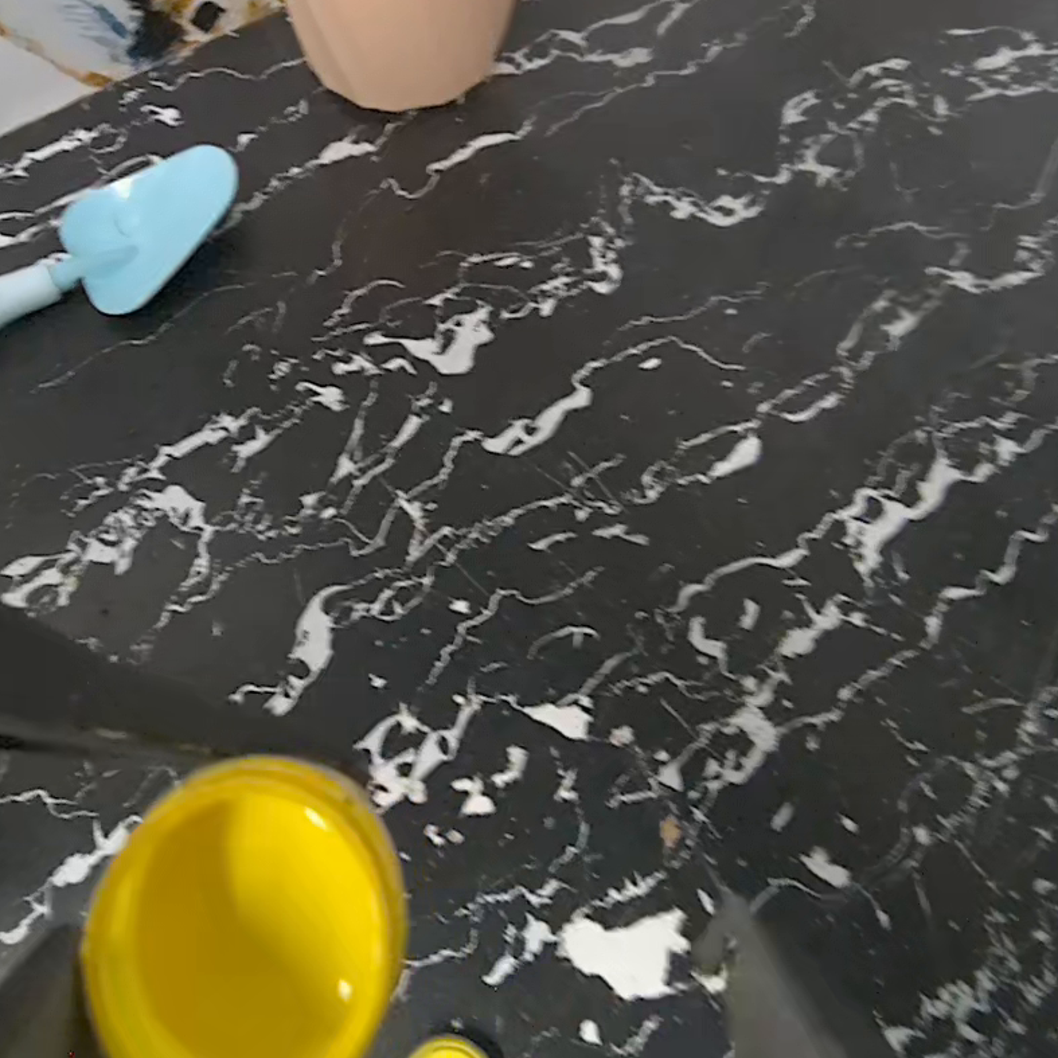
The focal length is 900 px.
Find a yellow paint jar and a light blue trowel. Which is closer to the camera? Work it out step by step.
Yellow paint jar: at (253, 909), depth ≈ 9.0 cm
Light blue trowel: at (136, 226), depth ≈ 42.6 cm
Comparison: 9.0 < 42.6
Closer to the camera: yellow paint jar
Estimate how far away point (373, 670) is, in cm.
34.6
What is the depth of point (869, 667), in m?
0.33
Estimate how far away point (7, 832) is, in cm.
33.0
